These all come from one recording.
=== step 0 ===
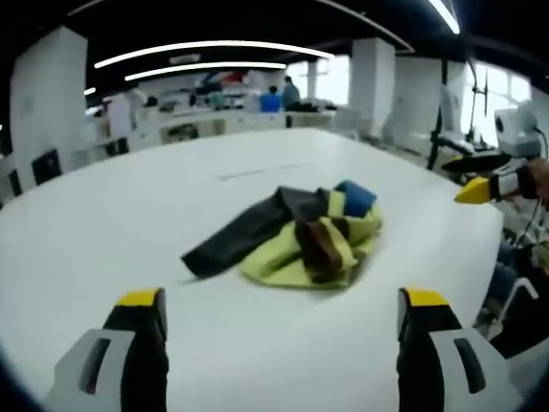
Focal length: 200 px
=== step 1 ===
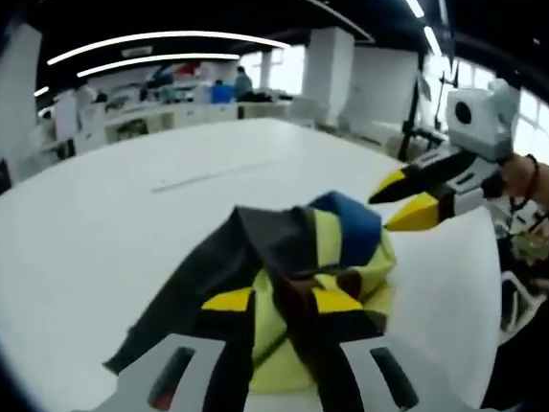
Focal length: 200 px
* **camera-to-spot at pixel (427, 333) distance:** 130mm
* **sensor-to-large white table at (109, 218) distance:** 253mm
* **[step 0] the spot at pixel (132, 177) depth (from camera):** 542mm
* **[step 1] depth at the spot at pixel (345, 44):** 3213mm
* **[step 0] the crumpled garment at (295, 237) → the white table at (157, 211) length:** 289mm
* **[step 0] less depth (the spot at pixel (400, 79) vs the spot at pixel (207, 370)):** The spot at pixel (207, 370)
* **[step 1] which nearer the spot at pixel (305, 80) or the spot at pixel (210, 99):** The spot at pixel (210, 99)
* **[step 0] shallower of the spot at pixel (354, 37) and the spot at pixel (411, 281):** The spot at pixel (411, 281)
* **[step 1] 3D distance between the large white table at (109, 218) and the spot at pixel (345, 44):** 4959mm
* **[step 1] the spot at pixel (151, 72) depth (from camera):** 4081mm
